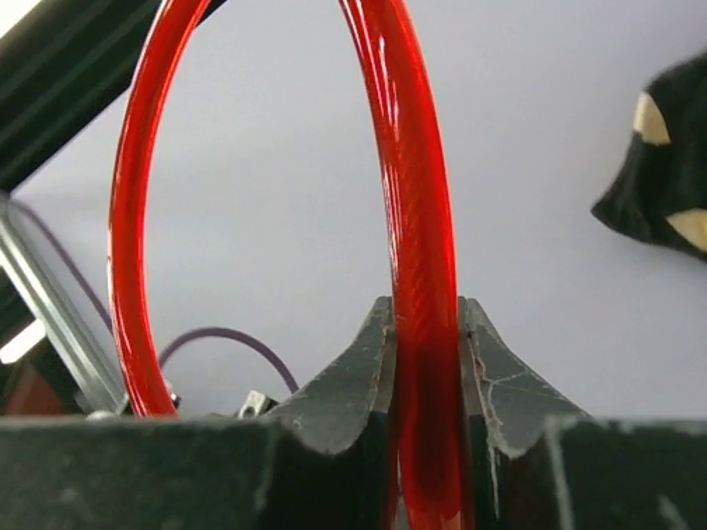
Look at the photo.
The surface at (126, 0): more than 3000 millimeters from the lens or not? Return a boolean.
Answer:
False
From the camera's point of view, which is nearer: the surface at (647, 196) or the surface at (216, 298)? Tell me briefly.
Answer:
Should be the surface at (647, 196).
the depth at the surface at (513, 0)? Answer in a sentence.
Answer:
The camera is 647 millimeters from the surface at (513, 0).
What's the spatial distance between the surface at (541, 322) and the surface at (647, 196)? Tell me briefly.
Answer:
Roughly 177 millimeters in a straight line.
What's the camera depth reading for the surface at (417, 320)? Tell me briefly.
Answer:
Estimated at 114 millimeters.
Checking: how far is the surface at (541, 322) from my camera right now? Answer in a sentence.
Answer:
It's about 647 millimeters away.
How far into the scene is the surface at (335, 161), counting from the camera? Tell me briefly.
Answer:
About 718 millimeters from the camera.
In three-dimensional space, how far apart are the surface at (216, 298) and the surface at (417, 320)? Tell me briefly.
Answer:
Looks like 679 millimeters.
